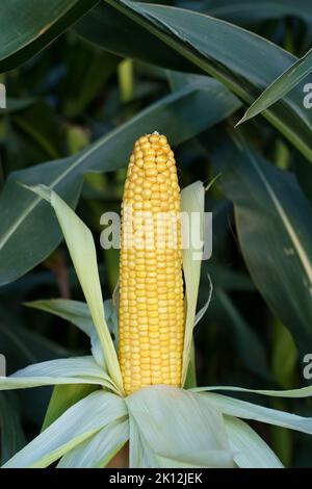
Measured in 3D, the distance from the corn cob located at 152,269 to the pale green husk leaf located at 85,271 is 5.0 centimetres.
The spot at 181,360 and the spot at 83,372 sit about 7.7 centimetres from each other.
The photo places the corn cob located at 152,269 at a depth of 85.1 centimetres.
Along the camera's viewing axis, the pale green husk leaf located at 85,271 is 85.7 centimetres out.
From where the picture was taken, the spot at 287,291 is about 110.4 centimetres away.
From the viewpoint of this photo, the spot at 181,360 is 87.9 centimetres away.
